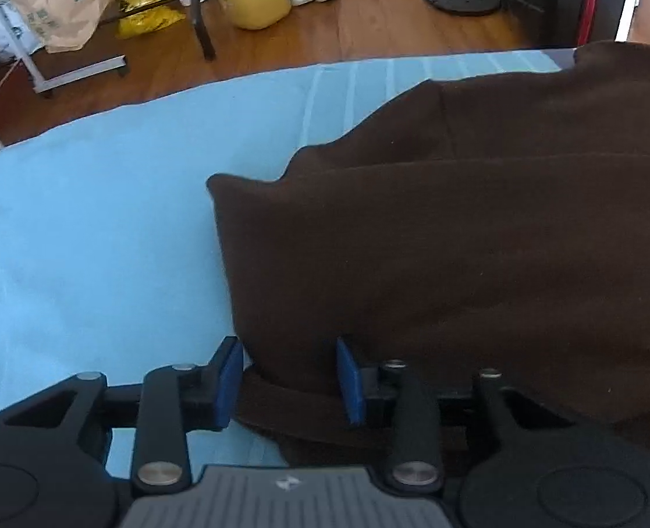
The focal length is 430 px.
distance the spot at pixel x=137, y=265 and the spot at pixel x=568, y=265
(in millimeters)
Straight line: 197 mm.
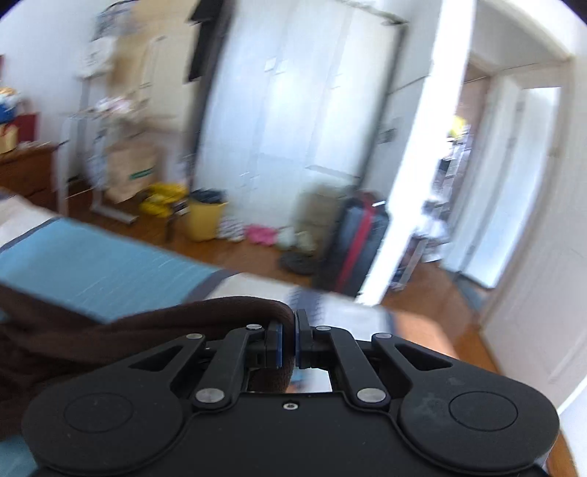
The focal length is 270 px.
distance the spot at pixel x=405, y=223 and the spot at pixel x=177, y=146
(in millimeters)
Straight line: 1547 mm.
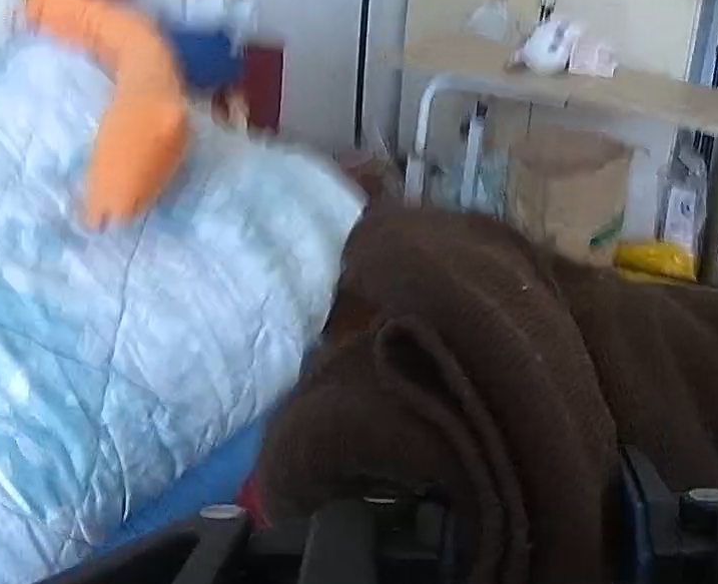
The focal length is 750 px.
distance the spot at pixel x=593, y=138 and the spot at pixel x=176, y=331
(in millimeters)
Straight line: 1386 mm.
